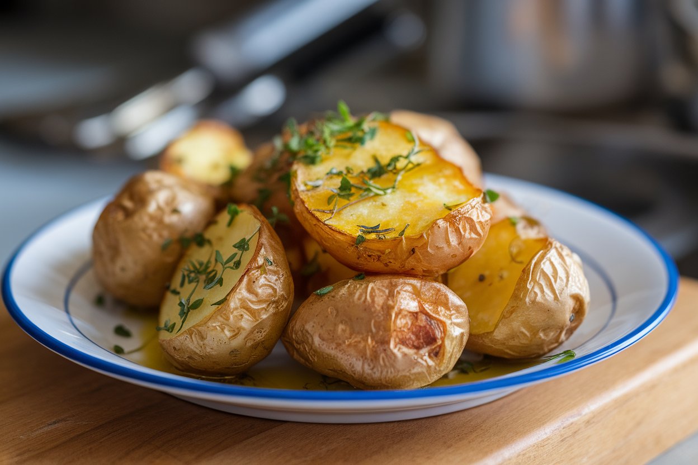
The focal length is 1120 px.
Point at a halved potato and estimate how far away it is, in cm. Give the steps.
Location: (388, 204)
Endpoints: (292, 175), (486, 233)
Apparent span = sqrt((486 - 292)^2 + (233 - 175)^2) = 202 px
Actual span: about 6.2 cm
Depth = focal length * actual span / apparent span = 1120 * 6.2 / 202 = 34.4 cm
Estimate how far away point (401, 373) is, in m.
0.315
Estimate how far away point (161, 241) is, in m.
0.385
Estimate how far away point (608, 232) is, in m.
0.424
